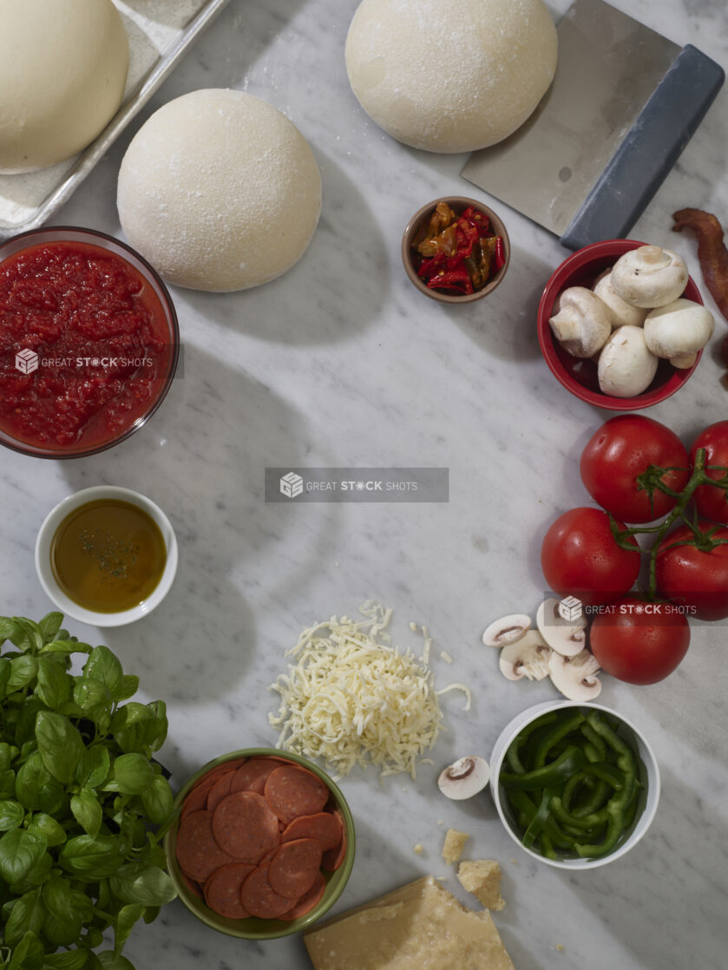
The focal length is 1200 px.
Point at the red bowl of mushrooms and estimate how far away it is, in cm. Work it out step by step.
Position in the image: (621, 323)
Endpoints: (618, 239), (621, 410)
Apparent span = √((621 - 618)² + (410 - 239)²) = 171 px
Real span ≈ 11.1 cm
Distance = focal length · real span / apparent span = 1200 · 11.1 / 171 = 77.9 cm
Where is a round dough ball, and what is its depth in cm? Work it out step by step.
Position in the image: (219, 191)
Endpoints: (132, 140), (309, 241)
Apparent span = √((309 - 132)² + (241 - 140)²) = 204 px
Real span ≈ 12.8 cm
Distance = focal length · real span / apparent span = 1200 · 12.8 / 204 = 75.3 cm
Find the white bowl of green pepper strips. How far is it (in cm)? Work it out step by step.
Position in the image: (573, 783)
Endpoints: (508, 724), (638, 841)
Apparent span = √((638 - 508)² + (841 - 724)²) = 175 px
Real span ≈ 11.4 cm
Distance = focal length · real span / apparent span = 1200 · 11.4 / 175 = 78.2 cm
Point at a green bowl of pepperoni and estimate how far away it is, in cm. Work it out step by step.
Position in the image: (259, 843)
Endpoints: (234, 934), (286, 752)
Apparent span = √((286 - 234)² + (934 - 752)²) = 189 px
Real span ≈ 11.9 cm
Distance = focal length · real span / apparent span = 1200 · 11.9 / 189 = 75.6 cm
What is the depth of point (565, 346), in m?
0.790
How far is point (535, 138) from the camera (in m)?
0.813
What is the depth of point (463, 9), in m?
0.757
